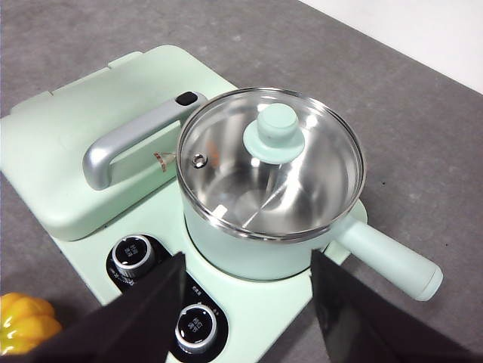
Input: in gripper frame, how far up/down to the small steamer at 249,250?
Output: down by 72 mm
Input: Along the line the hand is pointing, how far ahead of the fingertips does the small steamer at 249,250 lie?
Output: around 119 mm
